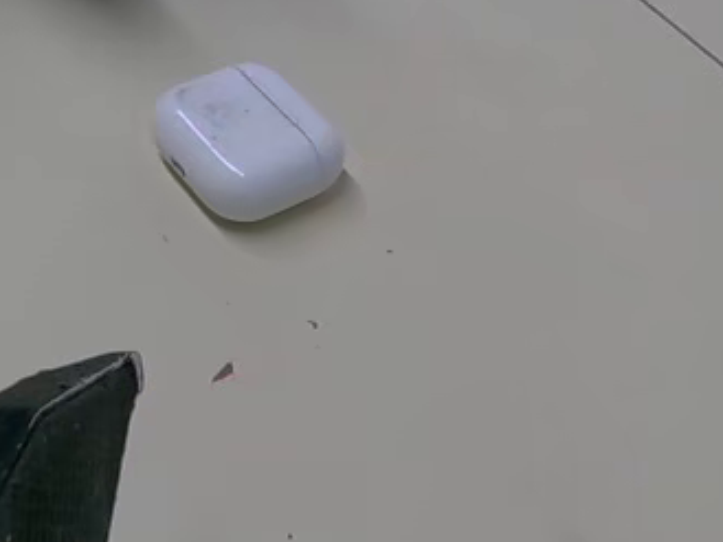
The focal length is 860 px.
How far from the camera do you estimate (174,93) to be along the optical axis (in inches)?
8.95

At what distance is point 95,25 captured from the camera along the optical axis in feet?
0.90

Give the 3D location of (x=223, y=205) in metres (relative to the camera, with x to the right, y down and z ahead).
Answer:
(-0.035, -0.016, 0.217)

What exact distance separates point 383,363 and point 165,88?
11.5cm

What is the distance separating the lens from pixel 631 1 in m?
0.33

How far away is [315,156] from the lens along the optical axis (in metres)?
0.22

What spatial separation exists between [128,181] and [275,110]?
45mm

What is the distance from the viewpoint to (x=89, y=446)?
0.09 meters

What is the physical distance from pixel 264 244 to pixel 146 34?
0.10m

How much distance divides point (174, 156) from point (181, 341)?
2.01 inches

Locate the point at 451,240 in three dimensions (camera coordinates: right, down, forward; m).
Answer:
(0.025, -0.008, 0.234)

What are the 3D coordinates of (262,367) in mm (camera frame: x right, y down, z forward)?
(-23, 22, 199)

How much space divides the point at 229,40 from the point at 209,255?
91 millimetres

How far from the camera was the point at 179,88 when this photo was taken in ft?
0.75

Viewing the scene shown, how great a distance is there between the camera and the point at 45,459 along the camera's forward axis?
0.244 ft

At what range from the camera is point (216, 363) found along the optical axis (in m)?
0.20

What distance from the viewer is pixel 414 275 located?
0.735 ft
